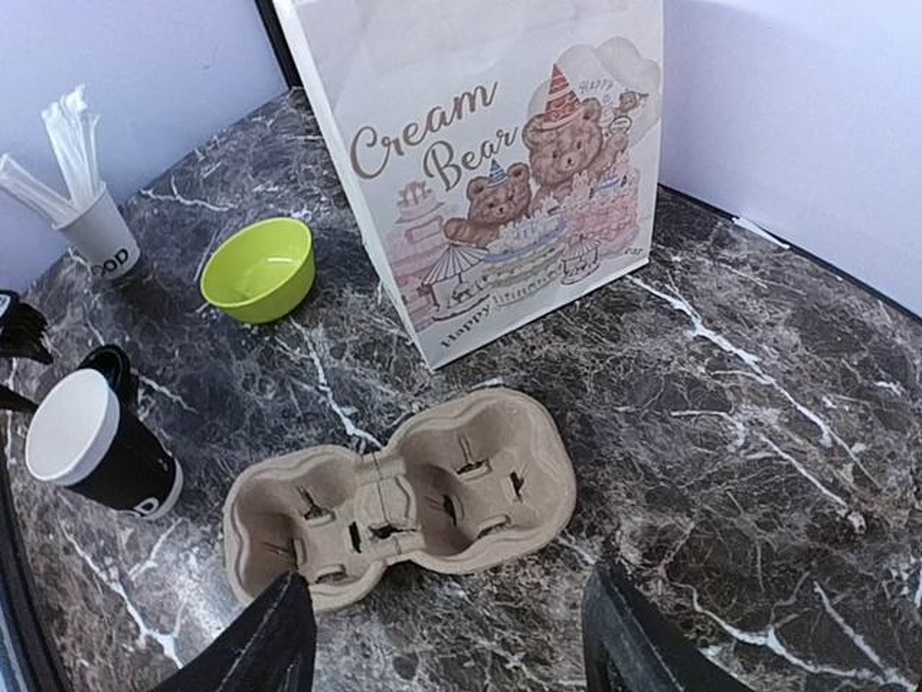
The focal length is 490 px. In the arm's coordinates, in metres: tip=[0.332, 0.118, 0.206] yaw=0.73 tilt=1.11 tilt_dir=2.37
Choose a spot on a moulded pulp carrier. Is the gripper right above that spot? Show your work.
Moulded pulp carrier: at (404, 498)
Where the gripper would land: (501, 646)
Gap right in the image ≈ -0.050 m
Gap up in the image ≈ 0.082 m
Image right, in the arm's axes = (cos(yaw), sin(yaw)) = (cos(0.73), sin(0.73)) = (0.745, 0.667)
Image up, in the arm's axes = (-sin(yaw), cos(yaw)) = (-0.667, 0.745)
Move = gap right × image right + gap up × image up = -0.050 × (0.745, 0.667) + 0.082 × (-0.667, 0.745) = (-0.092, 0.028) m
New position = tip + move = (0.332, 0.118) + (-0.092, 0.028) = (0.240, 0.146) m
Distance to move = √((-0.092)² + 0.028²) = 0.096 m
Lined up (within 0.02 m)? 0.096 ≥ 0.02, so no
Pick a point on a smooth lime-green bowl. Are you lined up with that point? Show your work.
Smooth lime-green bowl: at (260, 270)
Where the gripper would land: (501, 646)
Gap right in the image ≈ -0.217 m
Gap up in the image ≈ 0.329 m
Image right, in the arm's axes = (cos(yaw), sin(yaw)) = (cos(0.73), sin(0.73)) = (0.745, 0.667)
Image up, in the arm's axes = (-sin(yaw), cos(yaw)) = (-0.667, 0.745)
Move = gap right × image right + gap up × image up = -0.217 × (0.745, 0.667) + 0.329 × (-0.667, 0.745) = (-0.381, 0.100) m
New position = tip + move = (0.332, 0.118) + (-0.381, 0.100) = (-0.049, 0.218) m
Distance to move = √((-0.381)² + 0.100²) = 0.394 m
Lined up (within 0.02 m)? 0.394 ≥ 0.02, so no
